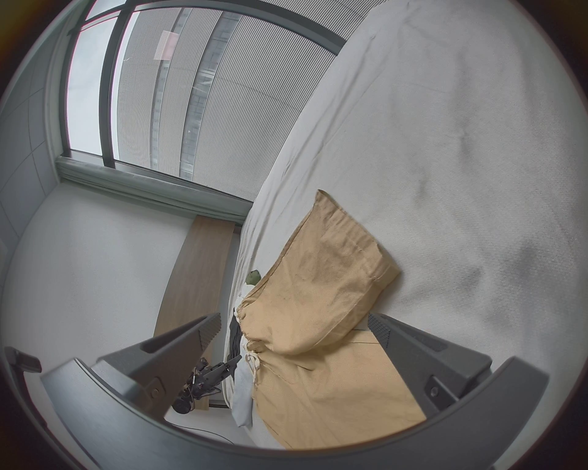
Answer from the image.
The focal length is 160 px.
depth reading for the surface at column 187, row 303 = 0.911 m
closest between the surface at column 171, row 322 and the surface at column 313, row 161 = the surface at column 313, row 161
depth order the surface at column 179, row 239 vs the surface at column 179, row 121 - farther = the surface at column 179, row 239
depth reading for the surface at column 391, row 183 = 0.172 m
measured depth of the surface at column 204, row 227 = 1.329 m
